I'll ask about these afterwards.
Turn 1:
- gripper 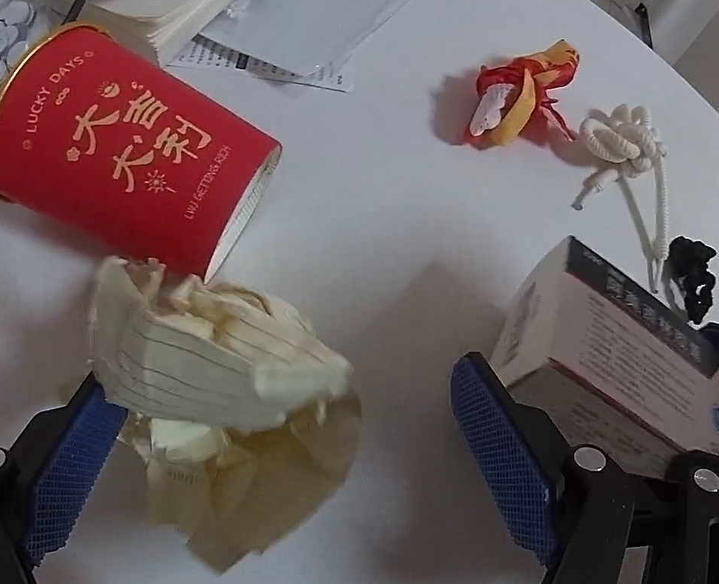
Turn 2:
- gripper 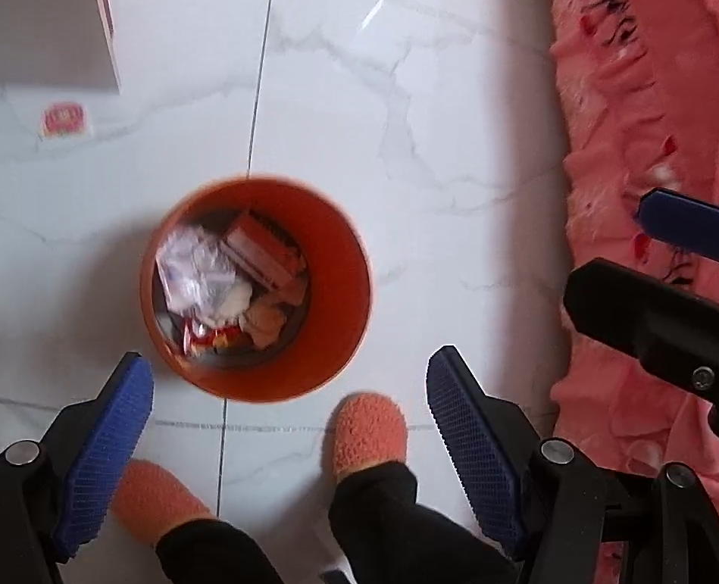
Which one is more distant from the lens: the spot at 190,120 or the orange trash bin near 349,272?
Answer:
the spot at 190,120
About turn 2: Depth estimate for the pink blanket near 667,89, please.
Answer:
~58.9 cm
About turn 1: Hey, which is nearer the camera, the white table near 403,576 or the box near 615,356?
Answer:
the box
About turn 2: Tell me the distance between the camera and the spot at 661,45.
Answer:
~58.3 cm
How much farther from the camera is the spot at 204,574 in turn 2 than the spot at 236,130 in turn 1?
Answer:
34.9 cm
